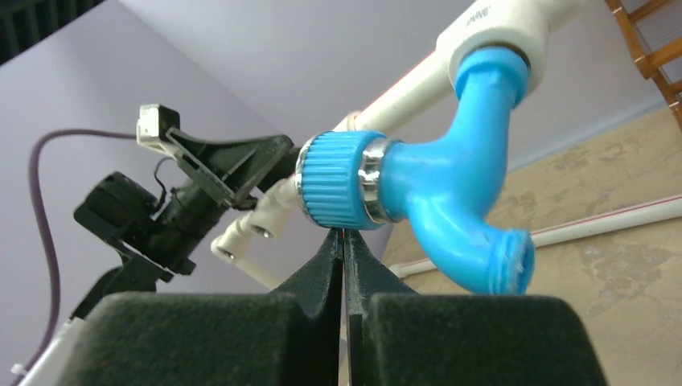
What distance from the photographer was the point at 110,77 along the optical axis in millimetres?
756

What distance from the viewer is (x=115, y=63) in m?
0.771

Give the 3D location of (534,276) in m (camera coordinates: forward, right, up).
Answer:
(0.525, 0.283, -0.117)

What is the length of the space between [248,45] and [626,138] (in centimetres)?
73.8

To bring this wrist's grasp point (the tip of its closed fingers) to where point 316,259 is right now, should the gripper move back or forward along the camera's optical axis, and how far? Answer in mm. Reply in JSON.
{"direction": "back", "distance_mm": 43}

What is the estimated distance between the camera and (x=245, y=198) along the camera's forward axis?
36.2 cm

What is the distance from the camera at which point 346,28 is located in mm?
648

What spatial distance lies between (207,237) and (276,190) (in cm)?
43.0

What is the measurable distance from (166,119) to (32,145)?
46.0cm

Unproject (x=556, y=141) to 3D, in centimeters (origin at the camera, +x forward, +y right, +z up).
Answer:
(66.2, 39.8, 10.9)

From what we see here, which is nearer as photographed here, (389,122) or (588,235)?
(389,122)

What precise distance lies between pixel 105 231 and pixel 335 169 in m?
0.340

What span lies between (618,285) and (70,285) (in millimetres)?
846

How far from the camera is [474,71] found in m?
0.148

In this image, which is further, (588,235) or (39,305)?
(39,305)

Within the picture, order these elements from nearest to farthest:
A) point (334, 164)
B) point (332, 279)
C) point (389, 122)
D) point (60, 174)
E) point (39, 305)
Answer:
1. point (332, 279)
2. point (334, 164)
3. point (389, 122)
4. point (39, 305)
5. point (60, 174)

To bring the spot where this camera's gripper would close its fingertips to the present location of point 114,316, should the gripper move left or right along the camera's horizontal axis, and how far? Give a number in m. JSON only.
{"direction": "left", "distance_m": 0.021}

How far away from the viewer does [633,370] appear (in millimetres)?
360

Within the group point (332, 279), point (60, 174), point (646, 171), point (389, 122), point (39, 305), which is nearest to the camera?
point (332, 279)

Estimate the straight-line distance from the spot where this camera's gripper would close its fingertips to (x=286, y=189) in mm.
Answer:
229

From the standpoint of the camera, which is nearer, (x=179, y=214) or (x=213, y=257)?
(x=179, y=214)

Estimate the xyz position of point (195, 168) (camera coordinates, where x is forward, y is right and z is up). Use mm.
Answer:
(359, -157, 31)

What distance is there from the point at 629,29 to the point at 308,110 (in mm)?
610

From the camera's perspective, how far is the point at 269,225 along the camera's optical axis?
38.6 cm

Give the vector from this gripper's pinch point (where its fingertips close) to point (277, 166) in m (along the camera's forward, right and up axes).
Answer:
(0.240, -0.076, 0.051)

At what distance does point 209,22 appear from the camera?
2.490 ft

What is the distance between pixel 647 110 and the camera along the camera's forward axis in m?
0.546
